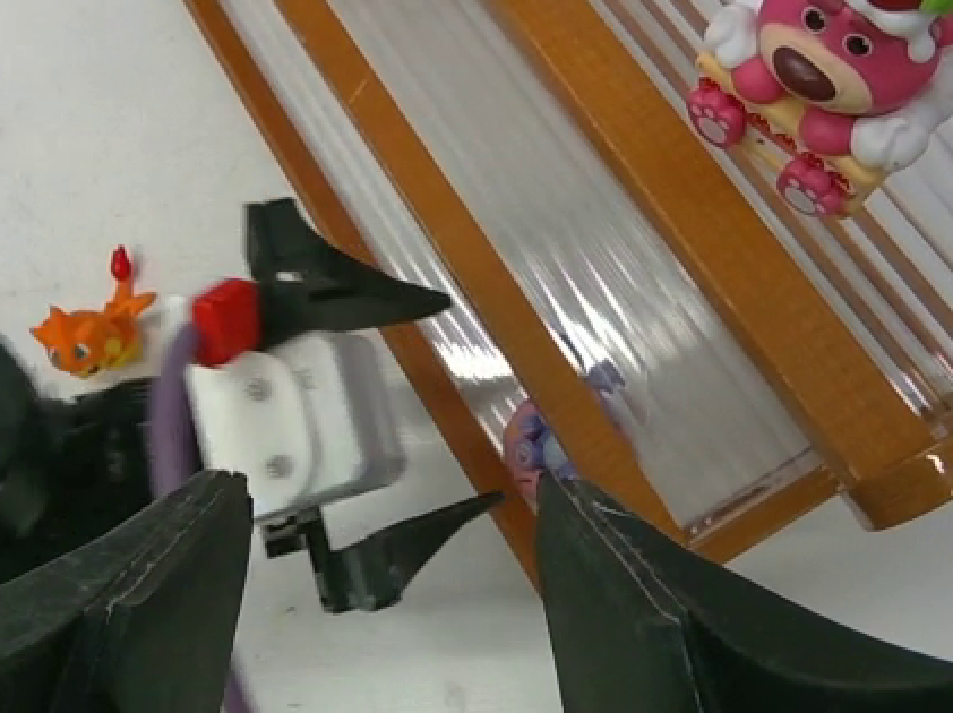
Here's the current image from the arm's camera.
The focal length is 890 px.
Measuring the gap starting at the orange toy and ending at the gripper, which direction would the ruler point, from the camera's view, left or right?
right
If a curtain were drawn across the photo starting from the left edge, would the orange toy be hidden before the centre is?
yes
